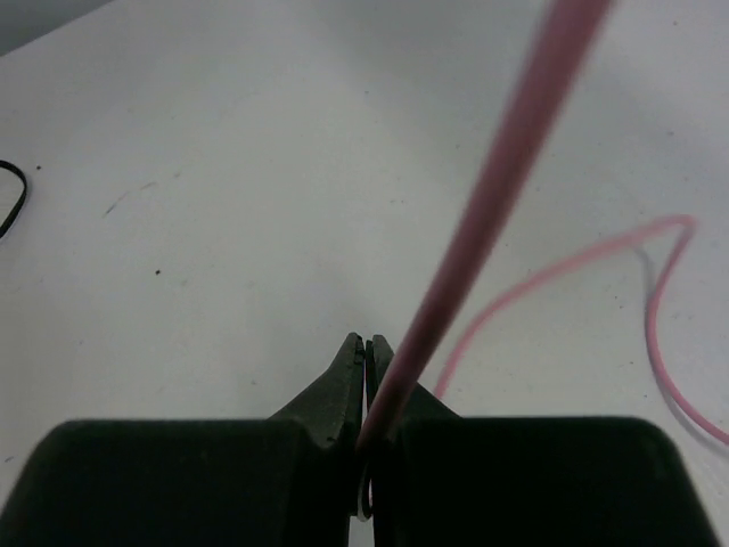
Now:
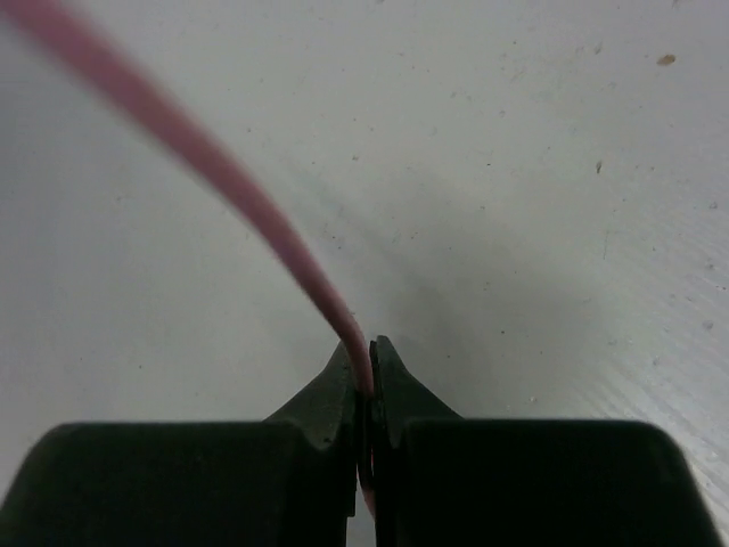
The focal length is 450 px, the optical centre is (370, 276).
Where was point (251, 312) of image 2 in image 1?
[523, 335]
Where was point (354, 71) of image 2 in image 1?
[639, 176]
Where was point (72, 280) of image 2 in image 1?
[326, 256]
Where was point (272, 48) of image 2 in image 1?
[562, 134]
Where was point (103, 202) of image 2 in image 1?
[371, 200]
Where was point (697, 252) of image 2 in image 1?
out of view
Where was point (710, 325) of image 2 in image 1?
out of view
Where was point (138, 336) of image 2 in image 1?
[397, 324]
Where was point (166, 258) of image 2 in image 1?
[437, 266]
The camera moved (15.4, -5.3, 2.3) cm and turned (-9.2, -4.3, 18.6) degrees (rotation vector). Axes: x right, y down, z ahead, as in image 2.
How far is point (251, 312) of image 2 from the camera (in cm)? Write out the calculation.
In image 1: (523, 335)
Lens distortion: small
Corrected for the turn = (523, 335) rotated by (9.2, 4.3, -18.6) degrees = (561, 205)
Parallax in x = 561 - 251 = 310 px
Pixels from centre = 561 - 370 = 191 px
Depth = (focal length * move right - pixels from centre * move ahead) / parallax = (450 * 15.4 - 191 * 2.3) / 310 = (6930 - 439.3) / 310 = 6490.7 / 310 = 20.9 cm
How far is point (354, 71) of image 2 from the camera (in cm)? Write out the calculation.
In image 1: (639, 176)
Lens distortion: small
Corrected for the turn = (639, 176) rotated by (9.2, 4.3, -18.6) degrees = (642, -8)
Parallax in x = 642 - 354 = 288 px
Pixels from centre = 642 - 370 = 272 px
Depth = (focal length * move right - pixels from centre * move ahead) / parallax = (450 * 15.4 - 272 * 2.3) / 288 = (6930 - 625.6) / 288 = 6304.4 / 288 = 21.9 cm
